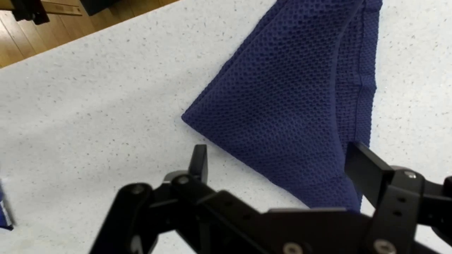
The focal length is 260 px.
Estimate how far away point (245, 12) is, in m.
0.246
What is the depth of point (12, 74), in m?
0.269
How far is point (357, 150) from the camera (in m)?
0.146
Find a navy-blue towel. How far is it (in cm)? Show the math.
Position in the image: (281, 109)
Edge pixels: (207, 86), (371, 106)
Apparent size = √((371 − 207)² + (106 − 86)²) = 165 px
Actual size ≈ 17.7 cm
Depth = focal length × actual size / apparent size = 260 × 17.7 / 165 = 27.9 cm
